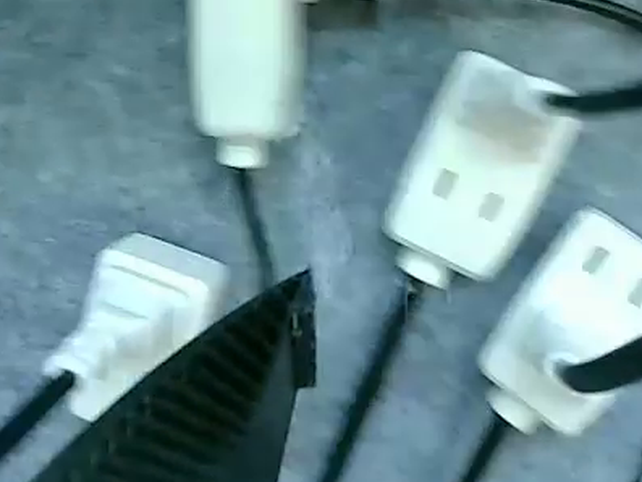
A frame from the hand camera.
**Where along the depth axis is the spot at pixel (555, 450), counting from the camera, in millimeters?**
200 millimeters.

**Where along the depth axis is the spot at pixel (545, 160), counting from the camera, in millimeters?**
163 millimeters.

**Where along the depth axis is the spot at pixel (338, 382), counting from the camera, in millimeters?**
204 millimeters.

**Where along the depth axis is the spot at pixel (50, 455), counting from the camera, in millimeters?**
222 millimeters.

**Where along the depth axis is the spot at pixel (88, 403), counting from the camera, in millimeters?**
190 millimeters.

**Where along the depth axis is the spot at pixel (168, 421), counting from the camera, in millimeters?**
97 millimeters.

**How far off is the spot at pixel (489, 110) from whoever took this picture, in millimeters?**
160 millimeters.

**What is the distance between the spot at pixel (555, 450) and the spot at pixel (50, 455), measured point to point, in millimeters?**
144 millimeters.

